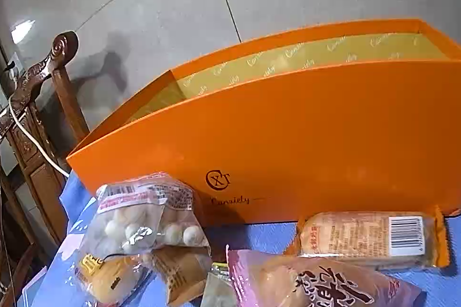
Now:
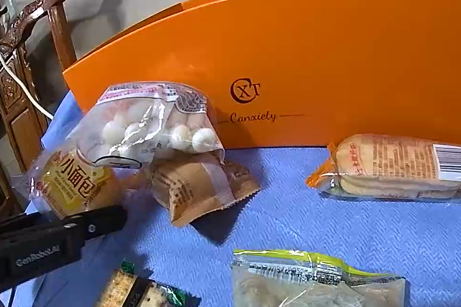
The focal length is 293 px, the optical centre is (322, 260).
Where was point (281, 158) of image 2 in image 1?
[260, 236]
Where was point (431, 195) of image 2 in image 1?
[389, 267]
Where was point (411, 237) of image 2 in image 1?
out of view
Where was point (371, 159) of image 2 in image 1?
[328, 241]
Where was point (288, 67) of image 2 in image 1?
[249, 159]
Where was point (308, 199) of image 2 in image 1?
hidden
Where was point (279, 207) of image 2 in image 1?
hidden
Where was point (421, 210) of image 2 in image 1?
hidden
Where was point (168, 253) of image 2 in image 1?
out of view
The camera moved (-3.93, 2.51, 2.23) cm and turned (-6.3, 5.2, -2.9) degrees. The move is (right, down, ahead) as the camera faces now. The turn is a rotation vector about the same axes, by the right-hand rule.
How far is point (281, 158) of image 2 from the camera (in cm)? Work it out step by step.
Same point in image 1: (260, 236)
Lens distortion: too large to triangulate
Estimated depth ≈ 19.8 cm
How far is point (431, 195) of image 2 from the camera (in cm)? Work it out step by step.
Same point in image 1: (389, 267)
Lens distortion: too large to triangulate
Estimated depth ≈ 16.1 cm
